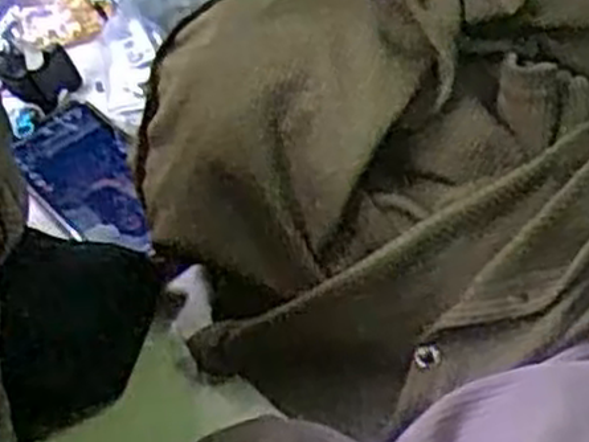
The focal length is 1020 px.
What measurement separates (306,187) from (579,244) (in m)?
0.143

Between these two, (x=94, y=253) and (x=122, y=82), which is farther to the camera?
(x=122, y=82)

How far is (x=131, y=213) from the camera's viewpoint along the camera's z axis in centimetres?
64.9

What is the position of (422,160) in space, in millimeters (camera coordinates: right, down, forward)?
(67, -31, 525)

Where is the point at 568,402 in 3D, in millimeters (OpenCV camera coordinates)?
(128, 84, 477)

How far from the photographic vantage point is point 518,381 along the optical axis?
1.621 feet

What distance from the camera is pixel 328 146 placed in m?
0.527

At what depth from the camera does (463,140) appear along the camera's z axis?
0.529m

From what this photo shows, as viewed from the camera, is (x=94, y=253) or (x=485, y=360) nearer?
(x=485, y=360)

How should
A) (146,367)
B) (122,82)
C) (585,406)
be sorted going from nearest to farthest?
(585,406) → (146,367) → (122,82)

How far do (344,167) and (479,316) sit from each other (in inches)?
4.04

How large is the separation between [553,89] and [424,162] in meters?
0.081

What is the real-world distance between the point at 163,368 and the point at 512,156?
0.231 m

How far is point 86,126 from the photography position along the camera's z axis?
708mm

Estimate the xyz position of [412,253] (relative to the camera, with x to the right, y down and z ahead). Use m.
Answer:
(0.060, 0.016, 0.515)

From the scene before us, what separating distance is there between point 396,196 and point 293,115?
69 mm

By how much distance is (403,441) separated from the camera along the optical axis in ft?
1.610

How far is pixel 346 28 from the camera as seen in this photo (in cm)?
53.5

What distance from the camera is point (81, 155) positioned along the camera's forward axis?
0.695 m

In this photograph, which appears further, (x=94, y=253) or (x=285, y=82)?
(x=94, y=253)

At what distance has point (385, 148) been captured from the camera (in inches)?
20.60

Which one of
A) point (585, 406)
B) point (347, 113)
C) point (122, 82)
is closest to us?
point (585, 406)

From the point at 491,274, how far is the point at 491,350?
3.8cm
